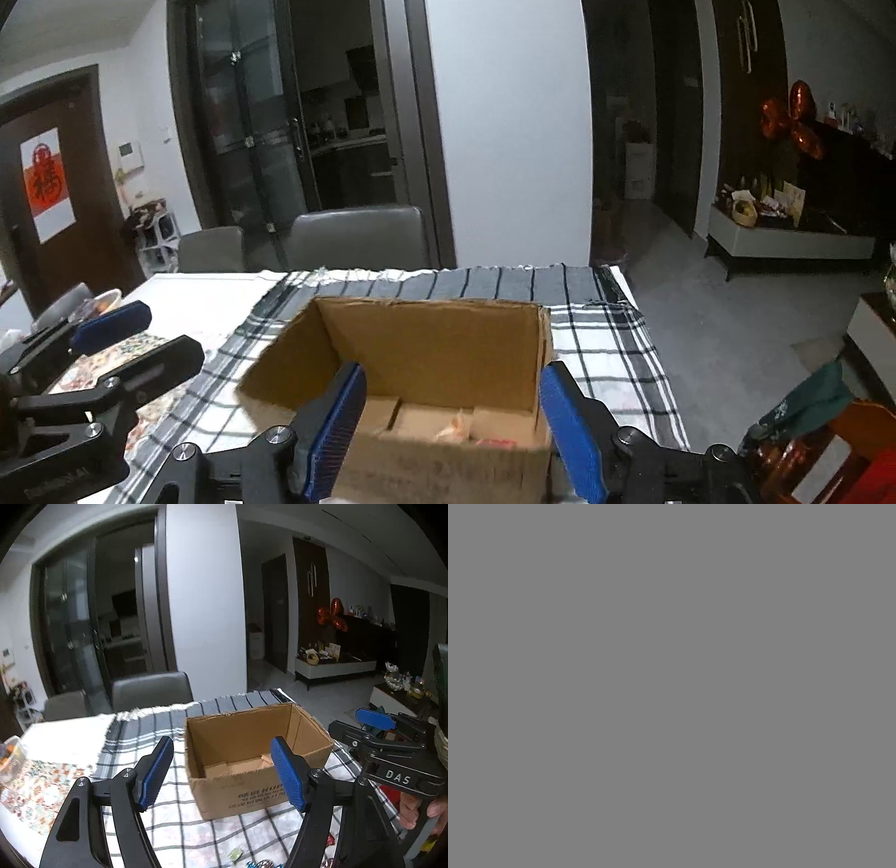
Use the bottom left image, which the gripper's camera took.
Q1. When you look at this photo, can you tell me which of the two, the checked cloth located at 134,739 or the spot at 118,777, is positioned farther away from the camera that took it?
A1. checked cloth located at 134,739

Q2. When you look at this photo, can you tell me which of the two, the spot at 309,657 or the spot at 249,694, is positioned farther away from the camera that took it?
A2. spot at 309,657

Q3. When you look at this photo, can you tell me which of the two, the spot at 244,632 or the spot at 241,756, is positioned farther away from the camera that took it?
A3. spot at 244,632

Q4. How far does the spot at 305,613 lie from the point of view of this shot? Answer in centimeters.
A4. 210.7

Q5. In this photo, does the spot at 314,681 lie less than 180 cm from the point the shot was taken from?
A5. Nope

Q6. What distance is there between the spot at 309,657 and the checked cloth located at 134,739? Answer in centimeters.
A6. 227.9

